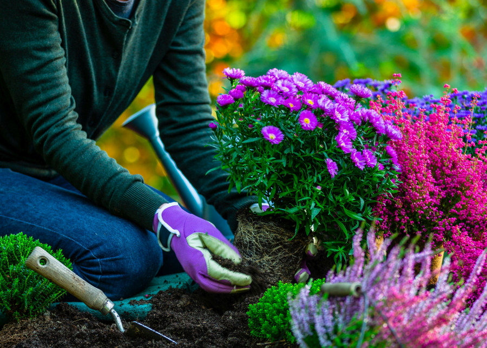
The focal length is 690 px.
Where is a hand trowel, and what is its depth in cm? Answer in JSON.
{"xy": [85, 291], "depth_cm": 96.7}
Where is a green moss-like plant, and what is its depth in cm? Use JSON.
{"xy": [276, 311], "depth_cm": 89.2}
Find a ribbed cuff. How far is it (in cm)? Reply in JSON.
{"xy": [140, 204], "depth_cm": 112.0}
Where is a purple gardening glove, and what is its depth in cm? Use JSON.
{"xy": [201, 249], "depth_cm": 104.4}
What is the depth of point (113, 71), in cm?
128.9
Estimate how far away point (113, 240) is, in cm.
113.2
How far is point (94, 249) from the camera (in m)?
1.128
